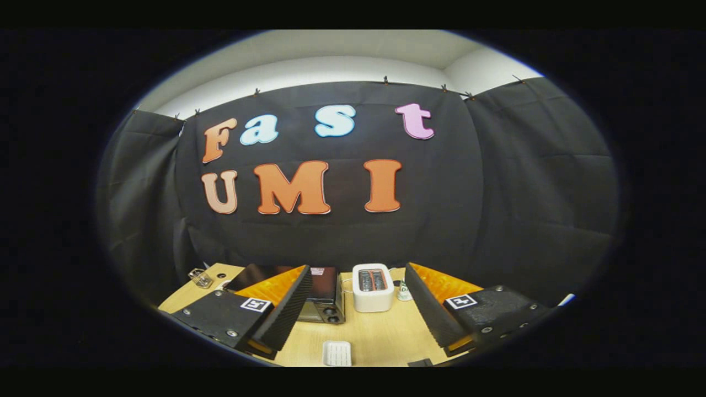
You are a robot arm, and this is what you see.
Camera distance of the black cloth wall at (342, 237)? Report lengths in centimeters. Its depth is about 81 cm.
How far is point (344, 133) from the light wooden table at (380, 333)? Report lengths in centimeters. Approximately 91 cm.
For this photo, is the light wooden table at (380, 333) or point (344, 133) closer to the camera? That's the light wooden table at (380, 333).
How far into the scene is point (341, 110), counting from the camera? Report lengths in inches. That's 29 in.
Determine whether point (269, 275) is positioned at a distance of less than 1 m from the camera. yes
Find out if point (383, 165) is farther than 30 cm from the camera yes
